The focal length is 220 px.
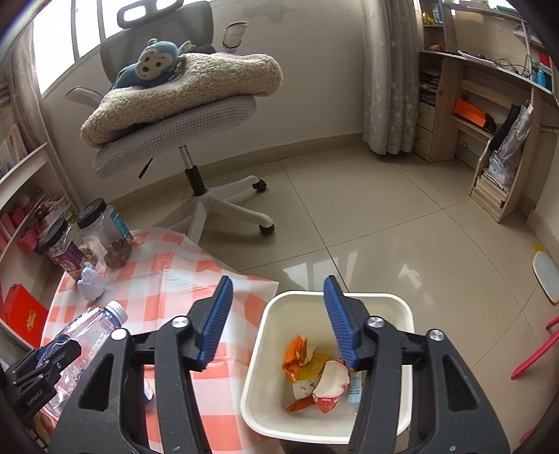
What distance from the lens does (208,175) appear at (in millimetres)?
1262

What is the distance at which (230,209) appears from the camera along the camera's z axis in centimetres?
78.9

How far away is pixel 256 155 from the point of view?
1257mm

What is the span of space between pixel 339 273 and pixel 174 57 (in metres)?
0.79

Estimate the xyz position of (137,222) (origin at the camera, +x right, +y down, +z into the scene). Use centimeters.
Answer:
(-83.5, -3.5, 106.8)

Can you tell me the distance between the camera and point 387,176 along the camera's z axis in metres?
1.01

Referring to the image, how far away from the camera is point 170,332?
67 millimetres

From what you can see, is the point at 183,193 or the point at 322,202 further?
the point at 183,193

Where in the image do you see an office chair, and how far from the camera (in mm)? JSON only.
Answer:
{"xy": [182, 115], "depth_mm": 413}

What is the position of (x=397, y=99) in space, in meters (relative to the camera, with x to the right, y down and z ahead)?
(0.627, -0.688, 0.872)

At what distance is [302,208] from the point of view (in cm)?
91.3

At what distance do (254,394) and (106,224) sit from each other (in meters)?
0.46

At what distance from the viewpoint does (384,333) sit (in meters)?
0.07

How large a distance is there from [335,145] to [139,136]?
1.19m

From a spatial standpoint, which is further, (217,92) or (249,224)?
(249,224)

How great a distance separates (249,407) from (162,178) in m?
1.33

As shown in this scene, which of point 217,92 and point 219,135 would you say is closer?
point 217,92

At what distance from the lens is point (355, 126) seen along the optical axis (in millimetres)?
1245

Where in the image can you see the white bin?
(384, 311)
